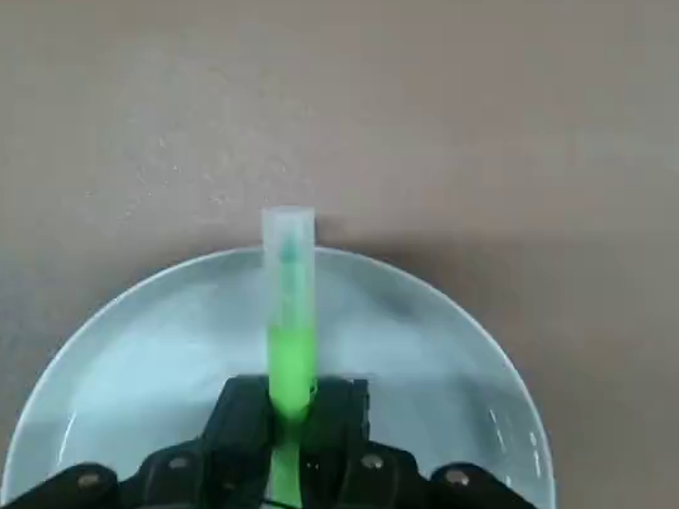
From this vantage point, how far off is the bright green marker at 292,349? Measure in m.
0.130

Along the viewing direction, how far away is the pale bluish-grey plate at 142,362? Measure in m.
0.170

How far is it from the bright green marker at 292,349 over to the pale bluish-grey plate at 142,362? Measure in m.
0.070

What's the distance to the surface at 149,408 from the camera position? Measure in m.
0.171

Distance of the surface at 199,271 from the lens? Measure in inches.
6.3

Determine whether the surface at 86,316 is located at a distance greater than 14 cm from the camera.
yes

